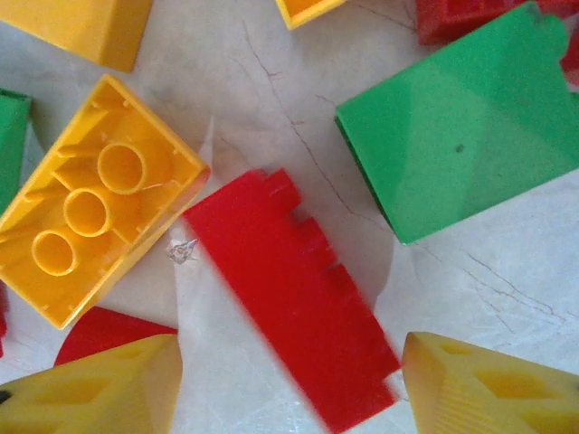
Operator: What's the range from the camera to the red brick at pixel x=293, y=294 (mm)? No need to be exact. Use a full sentence.
Robot: By my estimate, the red brick at pixel x=293, y=294 is 82 millimeters from the camera.
Operator: What's the range from the camera to the green brick at pixel x=460, y=117 (mm)? No need to be exact. Use a full sentence.
Robot: By my estimate, the green brick at pixel x=460, y=117 is 66 millimeters from the camera.
Operator: What's the range from the camera to the upturned yellow brick at pixel x=95, y=234 (mm)? No need to be exact. Use a full sentence.
Robot: By my estimate, the upturned yellow brick at pixel x=95, y=234 is 91 millimeters from the camera.
Operator: What's the range from the camera to the spot at x=403, y=321 (mm)? No need to be exact. Use a full sentence.
Robot: By my estimate, the spot at x=403, y=321 is 110 millimeters from the camera.
